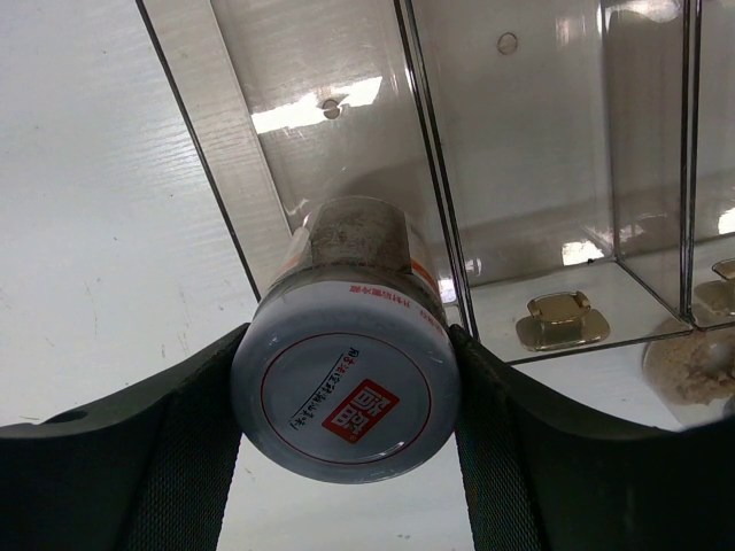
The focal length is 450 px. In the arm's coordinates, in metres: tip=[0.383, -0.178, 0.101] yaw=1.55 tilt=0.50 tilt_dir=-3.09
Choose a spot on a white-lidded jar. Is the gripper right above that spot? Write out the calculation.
White-lidded jar: at (346, 385)
Going straight down, the gripper lands at: (349, 330)
Offset right in the picture ≈ 0.003 m
Offset up in the picture ≈ 0.006 m (measured parallel to the ground, though from here the point appears below the landing spot)
Picture right, in the arm's axes = (cos(yaw), sin(yaw)) = (cos(1.55), sin(1.55)) = (0.021, 1.000)
Picture up, in the arm's axes = (-sin(yaw), cos(yaw)) = (-1.000, 0.021)
Move = offset right × picture right + offset up × picture up = 0.003 × (0.021, 1.000) + 0.006 × (-1.000, 0.021) = (-0.006, 0.003) m
Target = tip + move = (0.383, -0.178) + (-0.006, 0.003) = (0.377, -0.175) m
Length of the move = √((-0.006)² + 0.003²) = 0.007 m
Lined up (within 0.02 m)? 0.007 < 0.02, so yes
